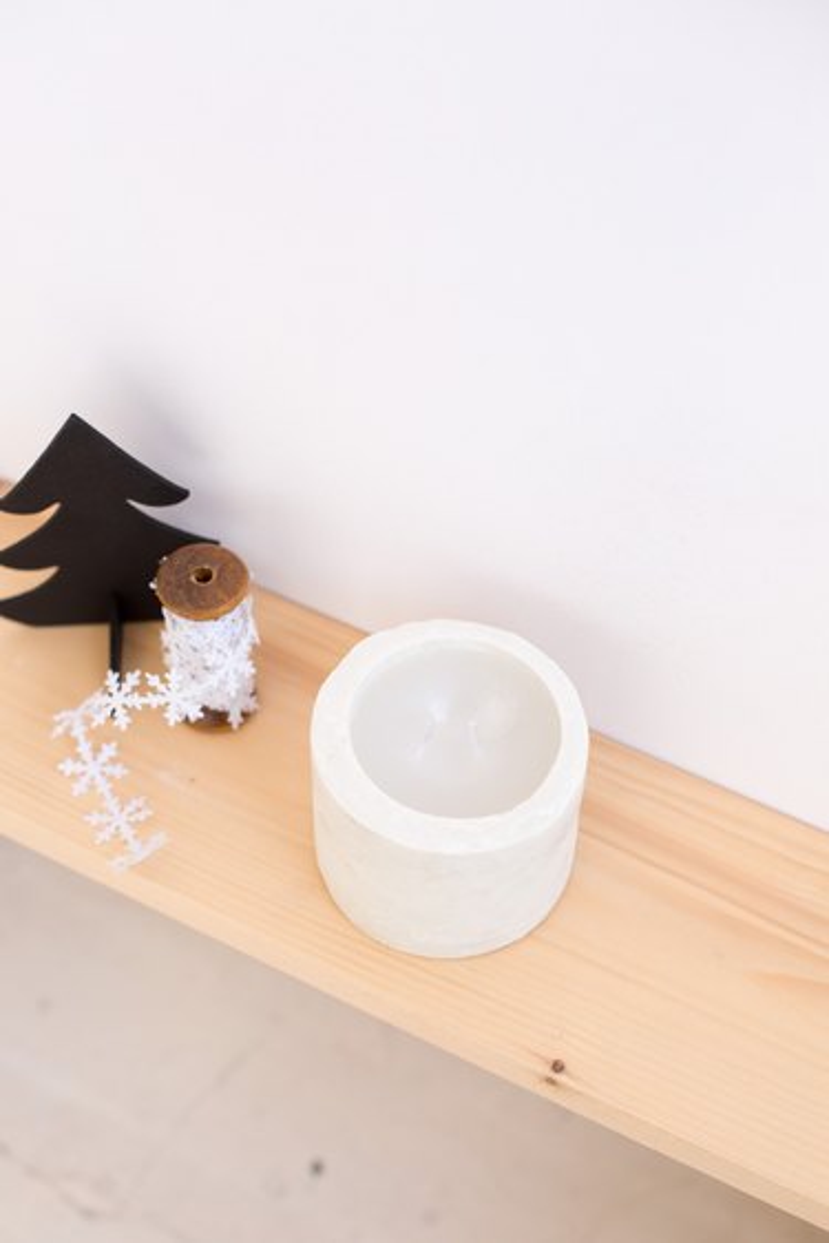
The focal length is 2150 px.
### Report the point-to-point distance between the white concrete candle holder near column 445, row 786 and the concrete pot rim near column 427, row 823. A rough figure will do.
0.08 m

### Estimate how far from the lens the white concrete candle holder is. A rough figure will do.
0.85 m

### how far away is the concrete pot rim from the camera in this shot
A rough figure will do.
0.77 m

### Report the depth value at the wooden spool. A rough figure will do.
0.83 m

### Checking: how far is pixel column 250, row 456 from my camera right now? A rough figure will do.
0.86 m

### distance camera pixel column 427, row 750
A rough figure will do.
0.85 m

